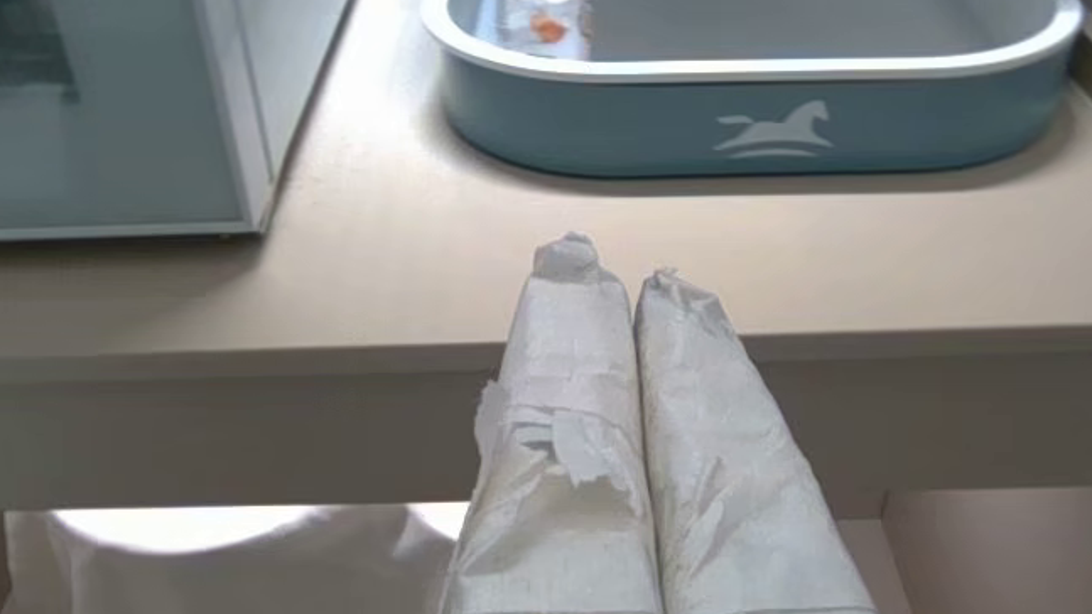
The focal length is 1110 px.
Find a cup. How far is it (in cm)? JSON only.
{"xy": [546, 9], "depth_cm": 57.5}
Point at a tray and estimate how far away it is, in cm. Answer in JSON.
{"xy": [767, 120], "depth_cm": 53.4}
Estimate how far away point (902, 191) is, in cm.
53.9
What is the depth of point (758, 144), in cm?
54.0
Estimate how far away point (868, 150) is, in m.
0.542
